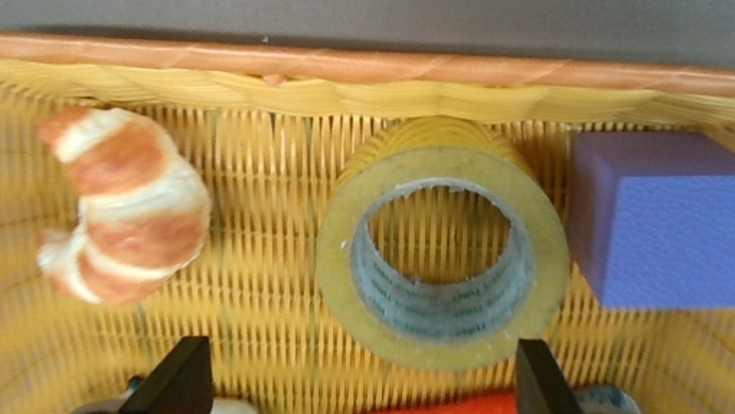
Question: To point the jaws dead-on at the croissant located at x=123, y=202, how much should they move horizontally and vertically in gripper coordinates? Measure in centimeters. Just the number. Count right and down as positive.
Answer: [-10.9, -3.8]

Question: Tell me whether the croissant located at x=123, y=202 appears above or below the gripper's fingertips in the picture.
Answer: above

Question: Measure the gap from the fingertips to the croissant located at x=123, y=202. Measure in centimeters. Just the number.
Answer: 14.0

